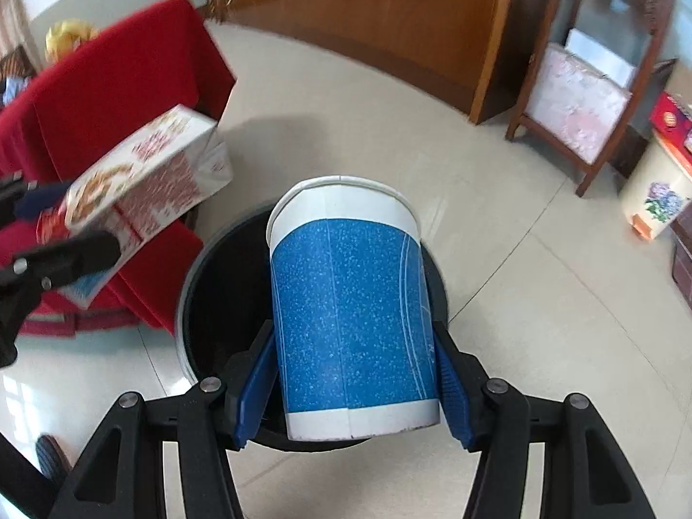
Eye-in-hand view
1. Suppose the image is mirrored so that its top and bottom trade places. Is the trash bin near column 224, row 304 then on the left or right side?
left
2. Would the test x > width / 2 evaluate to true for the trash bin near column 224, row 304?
no
